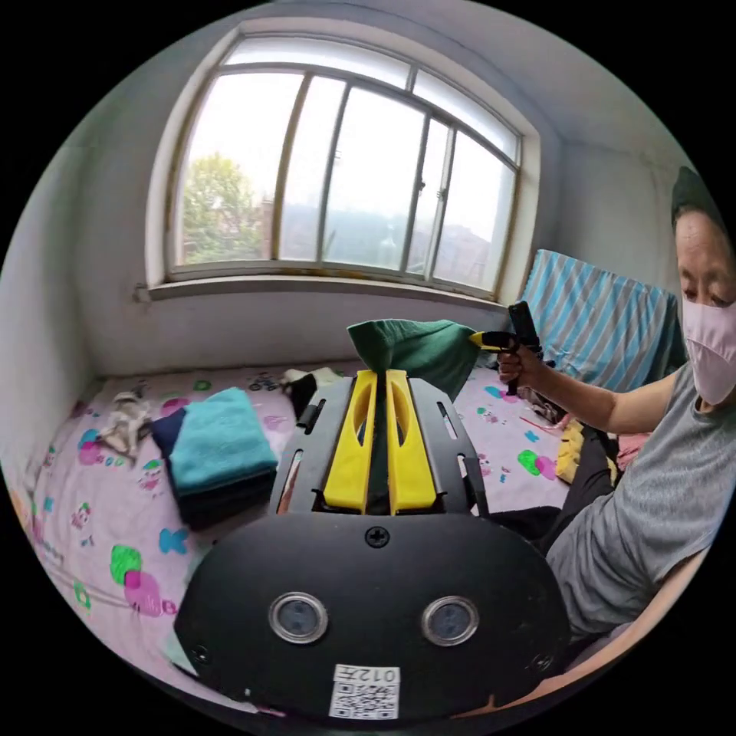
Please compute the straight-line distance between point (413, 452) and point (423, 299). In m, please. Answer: about 1.438 m
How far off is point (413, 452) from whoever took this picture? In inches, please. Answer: about 3.1 in
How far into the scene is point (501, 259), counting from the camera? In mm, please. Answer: about 1724 mm
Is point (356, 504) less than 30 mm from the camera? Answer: no
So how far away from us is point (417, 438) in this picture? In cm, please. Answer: about 8.3 cm
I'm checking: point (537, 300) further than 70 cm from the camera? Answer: yes
